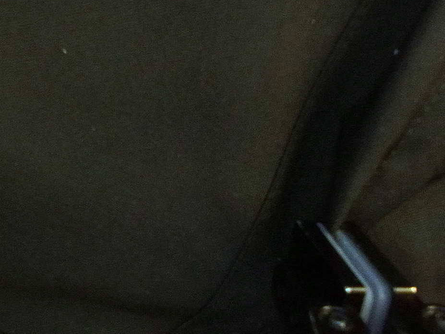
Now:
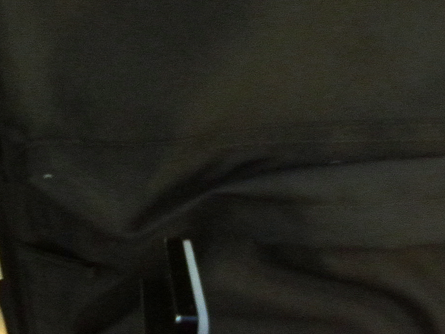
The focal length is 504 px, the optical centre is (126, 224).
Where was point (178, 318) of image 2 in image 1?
on the gripper
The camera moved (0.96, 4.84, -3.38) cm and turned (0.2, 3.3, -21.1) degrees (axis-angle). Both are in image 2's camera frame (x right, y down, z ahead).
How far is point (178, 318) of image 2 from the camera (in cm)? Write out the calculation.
Same point in image 1: it moves with the camera, so can't triangulate
Depth by eye ≈ 11.1 cm
